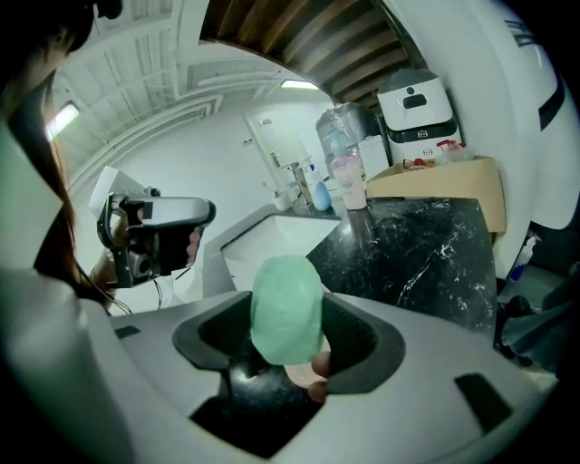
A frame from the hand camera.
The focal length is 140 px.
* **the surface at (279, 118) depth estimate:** 251.7 centimeters.
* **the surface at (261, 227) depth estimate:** 65.3 centimeters.
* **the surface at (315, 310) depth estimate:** 9.4 centimeters.
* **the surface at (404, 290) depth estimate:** 12.2 centimeters.
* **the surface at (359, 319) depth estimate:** 6.3 centimeters.
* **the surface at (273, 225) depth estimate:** 67.6 centimeters.
